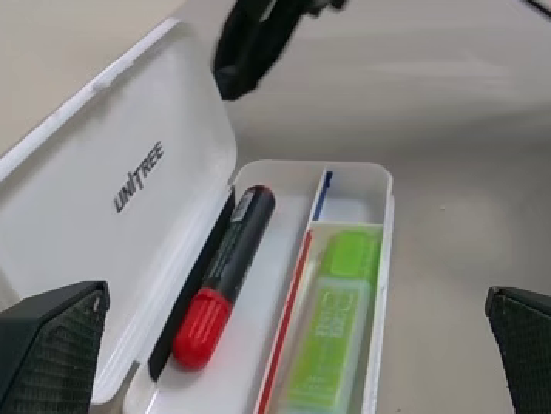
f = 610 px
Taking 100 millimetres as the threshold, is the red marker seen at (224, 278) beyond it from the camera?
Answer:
yep
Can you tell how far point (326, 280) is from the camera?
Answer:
276 millimetres
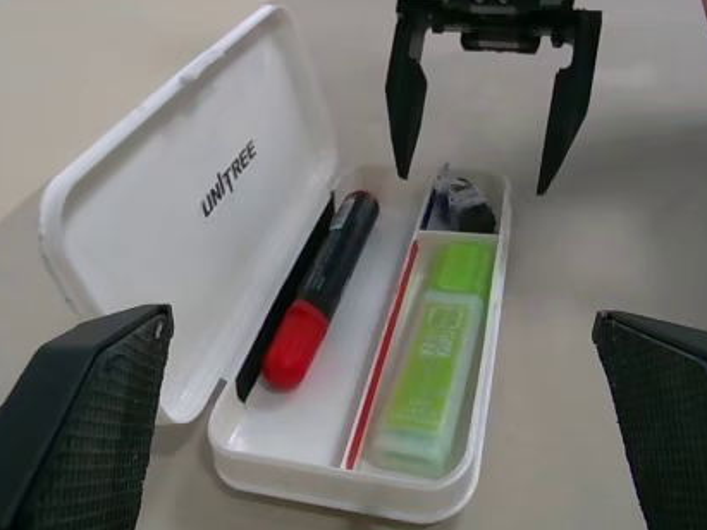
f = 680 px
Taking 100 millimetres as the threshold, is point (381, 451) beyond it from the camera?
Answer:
yep
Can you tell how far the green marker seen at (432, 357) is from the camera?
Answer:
252 millimetres
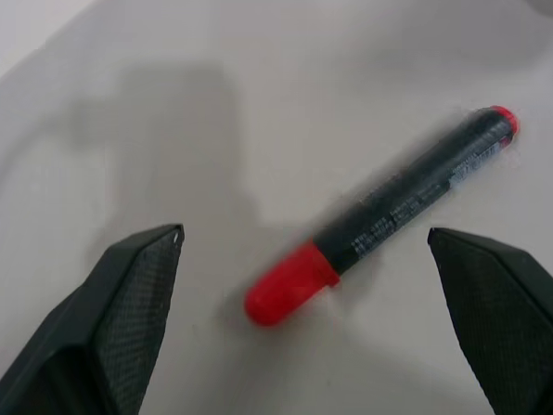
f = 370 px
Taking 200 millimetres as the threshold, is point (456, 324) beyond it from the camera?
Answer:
nope
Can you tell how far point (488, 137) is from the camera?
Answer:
144 millimetres
